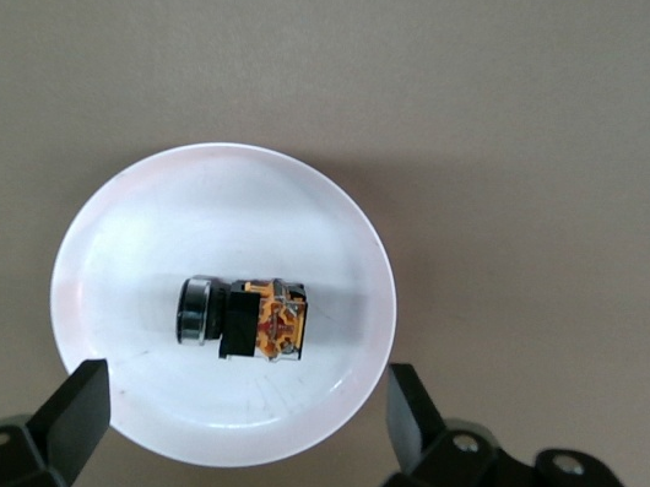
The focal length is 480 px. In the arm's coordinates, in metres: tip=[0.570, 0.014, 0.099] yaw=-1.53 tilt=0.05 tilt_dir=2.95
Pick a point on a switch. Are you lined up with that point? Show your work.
Switch: at (244, 320)
Spot straight below the gripper: (263, 291)
Error right in the image ≈ -0.010 m
Error up in the image ≈ -0.014 m
Image right, in the arm's axes = (cos(yaw), sin(yaw)) = (cos(-1.53), sin(-1.53)) = (0.041, -0.999)
Image up, in the arm's axes = (-sin(yaw), cos(yaw)) = (0.999, 0.041)
Move = error right * image right + error up * image up = -0.010 * (0.041, -0.999) + (-0.014) * (0.999, 0.041) = (-0.014, 0.009) m
Goal = tip + move = (0.570, 0.014) + (-0.014, 0.009) = (0.556, 0.023) m
Distance to move = sqrt((-0.014)^2 + 0.009^2) = 0.017 m
Lined up (within 0.02 m)? 0.017 < 0.02, so yes
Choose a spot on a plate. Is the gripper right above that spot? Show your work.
Plate: at (135, 214)
Spot straight below the gripper: (263, 291)
Error right in the image ≈ -0.070 m
Error up in the image ≈ 0.038 m
Image right, in the arm's axes = (cos(yaw), sin(yaw)) = (cos(-1.53), sin(-1.53)) = (0.041, -0.999)
Image up, in the arm's axes = (-sin(yaw), cos(yaw)) = (0.999, 0.041)
Move = error right * image right + error up * image up = -0.070 * (0.041, -0.999) + 0.038 * (0.999, 0.041) = (0.035, 0.071) m
Goal = tip + move = (0.570, 0.014) + (0.035, 0.071) = (0.605, 0.085) m
Distance to move = sqrt(0.035^2 + 0.071^2) = 0.079 m
Lined up (within 0.02 m)? 0.079 >= 0.02, so no
